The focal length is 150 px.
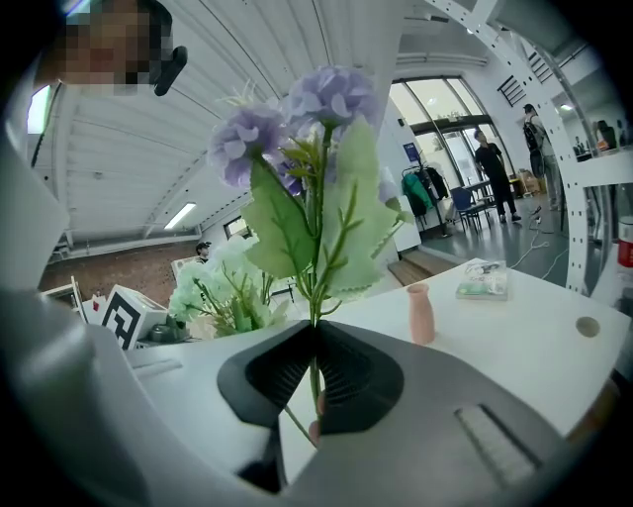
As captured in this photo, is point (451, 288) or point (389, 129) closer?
point (451, 288)

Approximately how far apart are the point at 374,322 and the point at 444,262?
2.022 metres

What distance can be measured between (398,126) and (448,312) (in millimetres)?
4271

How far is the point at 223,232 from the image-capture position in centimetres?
378.6

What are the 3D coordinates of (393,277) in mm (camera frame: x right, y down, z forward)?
(1291, 480, 2385)

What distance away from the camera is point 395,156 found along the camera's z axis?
289.2 centimetres

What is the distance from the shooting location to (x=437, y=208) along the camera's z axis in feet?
7.807

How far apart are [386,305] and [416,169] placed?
3529mm

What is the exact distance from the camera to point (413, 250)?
2756 mm

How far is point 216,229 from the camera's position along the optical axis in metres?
3.825

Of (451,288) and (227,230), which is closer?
(451,288)

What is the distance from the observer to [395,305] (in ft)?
1.504

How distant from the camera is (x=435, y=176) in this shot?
2.391m

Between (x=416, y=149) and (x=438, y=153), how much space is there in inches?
31.39

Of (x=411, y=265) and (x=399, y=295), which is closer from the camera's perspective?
(x=399, y=295)

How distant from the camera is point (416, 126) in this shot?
9.129 feet

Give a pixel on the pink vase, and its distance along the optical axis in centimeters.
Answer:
(420,311), 26.3 centimeters

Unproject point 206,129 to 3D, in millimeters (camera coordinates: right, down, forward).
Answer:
(-1481, -1601, 1380)
